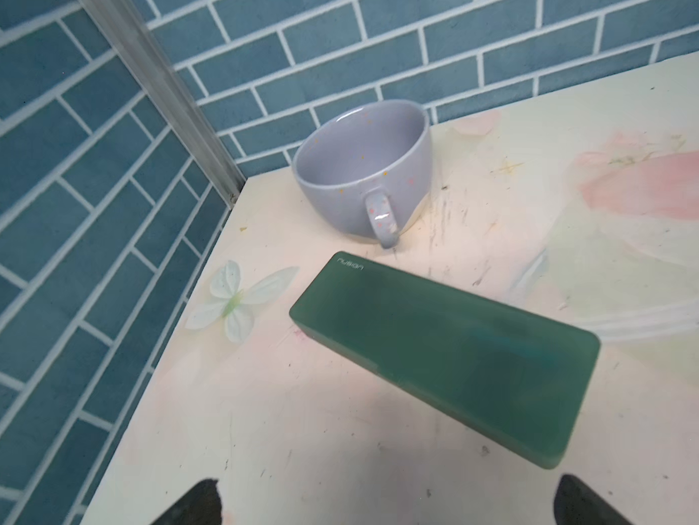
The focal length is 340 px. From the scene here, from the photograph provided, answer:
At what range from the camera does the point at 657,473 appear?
0.136 m

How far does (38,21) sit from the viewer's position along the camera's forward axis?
0.361 meters

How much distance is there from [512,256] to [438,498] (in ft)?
0.526

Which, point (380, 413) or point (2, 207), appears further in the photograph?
point (2, 207)

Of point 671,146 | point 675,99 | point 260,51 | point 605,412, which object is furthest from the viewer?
point 260,51

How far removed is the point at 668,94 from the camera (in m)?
0.289

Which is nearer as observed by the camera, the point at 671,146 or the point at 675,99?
the point at 671,146

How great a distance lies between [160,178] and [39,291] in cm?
18.5

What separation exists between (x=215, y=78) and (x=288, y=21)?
0.120 metres

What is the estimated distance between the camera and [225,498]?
0.702ft

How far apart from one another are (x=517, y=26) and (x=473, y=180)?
18.2 cm

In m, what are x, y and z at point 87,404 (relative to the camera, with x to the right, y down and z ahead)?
(-0.239, 0.124, 0.336)

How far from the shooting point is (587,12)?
33.5cm

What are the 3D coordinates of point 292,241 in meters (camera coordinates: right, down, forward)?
(-0.058, -0.019, 0.368)

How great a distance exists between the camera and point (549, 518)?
142mm

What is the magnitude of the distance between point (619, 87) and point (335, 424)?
15.76 inches

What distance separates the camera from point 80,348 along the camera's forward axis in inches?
13.45

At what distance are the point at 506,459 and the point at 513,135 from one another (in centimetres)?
28.7

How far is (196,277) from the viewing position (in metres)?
0.485

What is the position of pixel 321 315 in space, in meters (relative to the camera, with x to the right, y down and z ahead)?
(-0.020, 0.039, 0.262)

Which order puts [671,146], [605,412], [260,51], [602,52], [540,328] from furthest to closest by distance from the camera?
[260,51] > [602,52] > [671,146] > [540,328] > [605,412]

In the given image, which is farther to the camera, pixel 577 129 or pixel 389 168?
pixel 577 129

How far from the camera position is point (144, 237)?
0.424 meters
